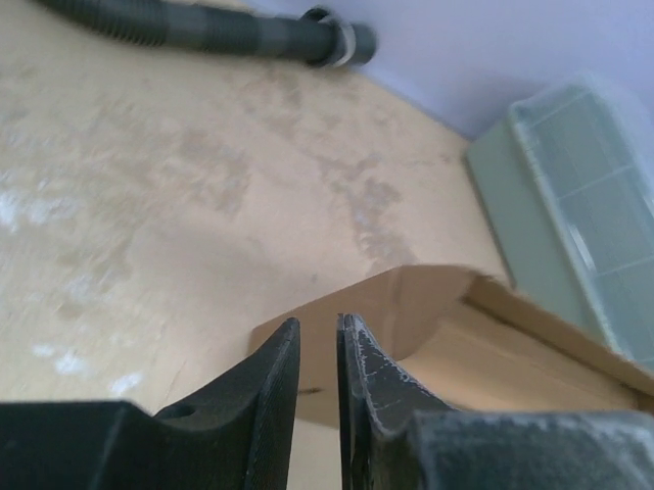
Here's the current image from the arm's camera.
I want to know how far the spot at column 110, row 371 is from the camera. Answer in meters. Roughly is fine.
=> I'd estimate 0.31 m.
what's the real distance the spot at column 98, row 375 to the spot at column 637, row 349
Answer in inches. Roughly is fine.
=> Best guess: 22 in.
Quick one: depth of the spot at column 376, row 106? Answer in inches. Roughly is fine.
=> Approximately 24 in.
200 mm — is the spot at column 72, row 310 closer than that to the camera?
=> no
